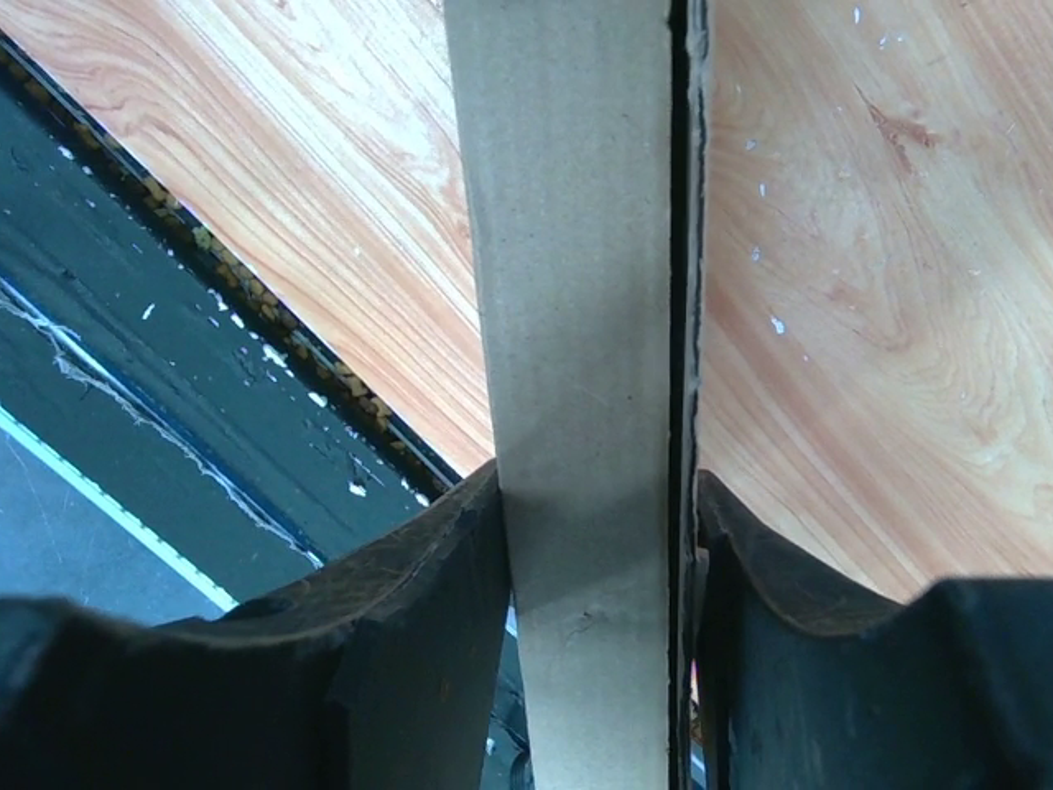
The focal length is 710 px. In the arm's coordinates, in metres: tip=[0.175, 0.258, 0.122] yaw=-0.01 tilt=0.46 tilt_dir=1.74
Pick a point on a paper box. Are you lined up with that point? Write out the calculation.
Paper box: at (570, 231)
Spot straight below the gripper: (598, 476)
Gap right in the image ≈ 0.001 m
Gap up in the image ≈ 0.057 m
Image right, in the arm's axes = (cos(yaw), sin(yaw)) = (cos(-0.01), sin(-0.01)) = (1.000, -0.010)
Image up, in the arm's axes = (-sin(yaw), cos(yaw)) = (0.010, 1.000)
Move = gap right × image right + gap up × image up = 0.001 × (1.000, -0.010) + 0.057 × (0.010, 1.000) = (0.002, 0.057) m
New position = tip + move = (0.175, 0.258) + (0.002, 0.057) = (0.177, 0.315) m
Distance to move = √(0.002² + 0.057²) = 0.057 m
Lined up (within 0.02 m)? 0.057 ≥ 0.02, so no
